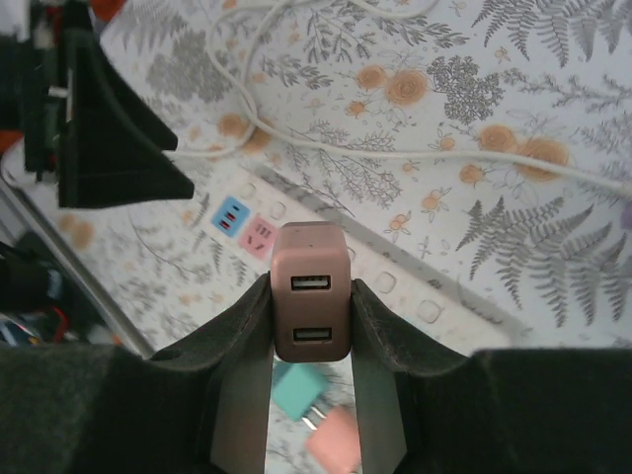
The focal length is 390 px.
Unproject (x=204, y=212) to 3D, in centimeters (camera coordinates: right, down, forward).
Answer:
(-12.9, -2.6, 44.2)

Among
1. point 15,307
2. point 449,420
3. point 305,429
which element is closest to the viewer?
point 449,420

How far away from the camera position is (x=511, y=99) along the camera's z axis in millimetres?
355

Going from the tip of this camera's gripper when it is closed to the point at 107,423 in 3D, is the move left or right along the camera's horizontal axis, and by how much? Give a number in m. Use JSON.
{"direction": "left", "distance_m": 0.016}

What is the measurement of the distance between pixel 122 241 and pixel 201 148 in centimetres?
15.0

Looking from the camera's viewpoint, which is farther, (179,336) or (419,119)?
(179,336)

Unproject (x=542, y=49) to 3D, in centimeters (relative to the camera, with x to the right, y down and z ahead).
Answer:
(20.9, -17.2, 35.7)

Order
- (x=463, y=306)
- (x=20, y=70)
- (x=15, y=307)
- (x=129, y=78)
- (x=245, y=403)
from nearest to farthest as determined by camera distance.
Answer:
(x=245, y=403)
(x=20, y=70)
(x=463, y=306)
(x=15, y=307)
(x=129, y=78)

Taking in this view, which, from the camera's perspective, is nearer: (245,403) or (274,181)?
(245,403)

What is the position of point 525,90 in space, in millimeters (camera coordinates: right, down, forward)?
(191, -133, 353)

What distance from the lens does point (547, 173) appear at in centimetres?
32.8

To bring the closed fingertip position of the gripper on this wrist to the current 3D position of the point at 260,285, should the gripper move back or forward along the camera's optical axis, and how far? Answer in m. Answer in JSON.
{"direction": "back", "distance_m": 0.019}

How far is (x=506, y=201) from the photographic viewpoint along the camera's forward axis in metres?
0.334

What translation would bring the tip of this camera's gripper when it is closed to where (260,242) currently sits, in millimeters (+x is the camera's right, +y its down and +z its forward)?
(-54, -12, 223)

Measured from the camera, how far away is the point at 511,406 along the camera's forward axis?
0.105 ft

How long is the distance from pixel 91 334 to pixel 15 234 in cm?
22.5

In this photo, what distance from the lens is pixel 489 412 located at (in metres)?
0.033

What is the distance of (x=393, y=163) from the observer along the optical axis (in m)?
0.379

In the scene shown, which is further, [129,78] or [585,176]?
[129,78]

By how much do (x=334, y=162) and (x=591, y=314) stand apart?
258 mm

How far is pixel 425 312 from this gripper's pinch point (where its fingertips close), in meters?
0.182

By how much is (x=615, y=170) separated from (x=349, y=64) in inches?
10.75

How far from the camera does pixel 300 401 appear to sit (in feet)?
1.064

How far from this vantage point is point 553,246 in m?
0.313

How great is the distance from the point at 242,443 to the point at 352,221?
0.315 m

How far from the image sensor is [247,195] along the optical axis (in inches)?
15.40

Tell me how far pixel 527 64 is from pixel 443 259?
0.200 metres
